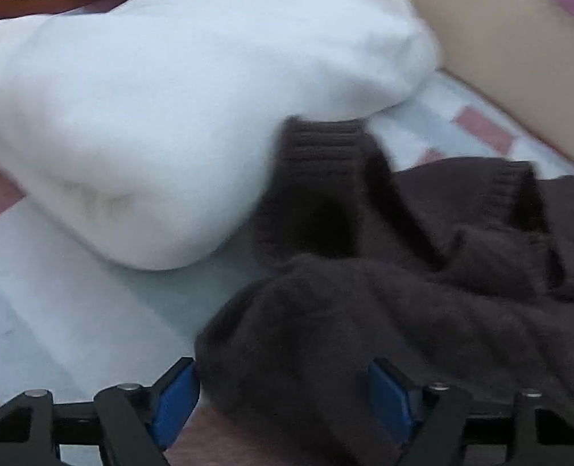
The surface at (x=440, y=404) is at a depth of 0.092 metres.
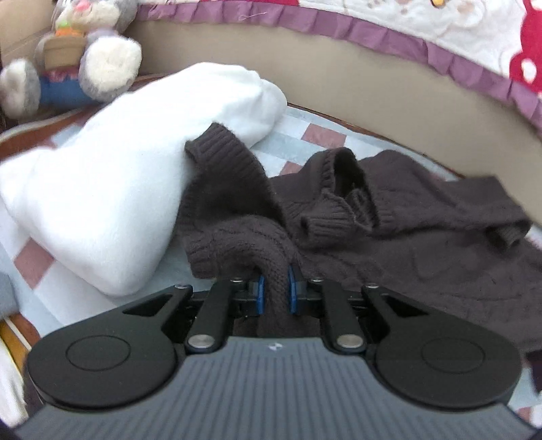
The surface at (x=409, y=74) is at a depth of 0.335 metres.
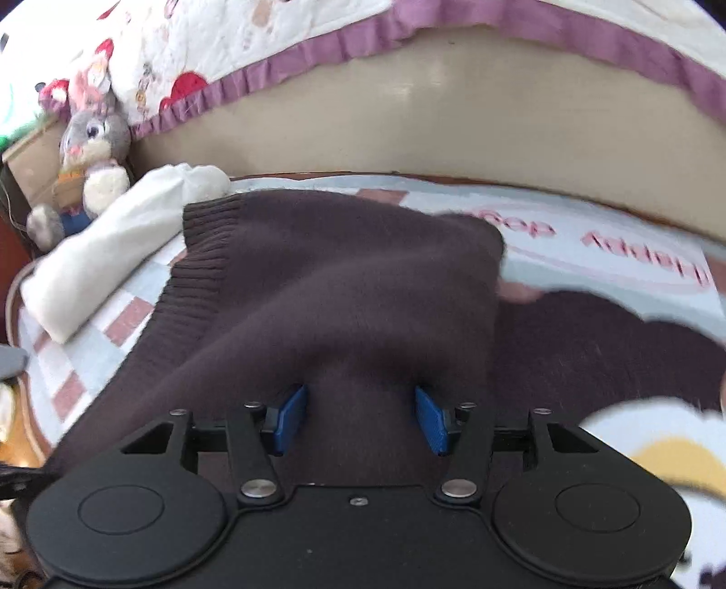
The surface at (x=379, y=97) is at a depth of 0.367 metres.
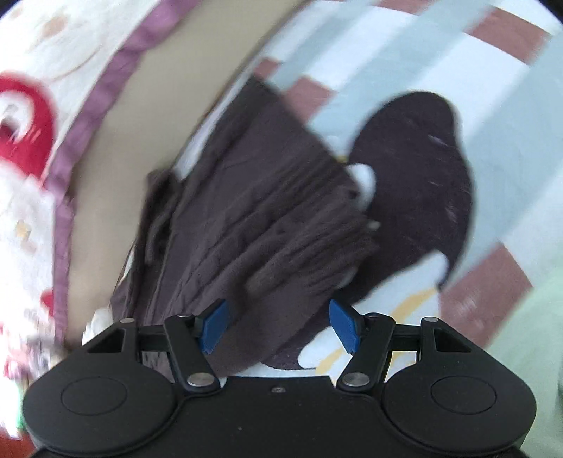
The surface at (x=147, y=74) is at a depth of 0.329 metres.
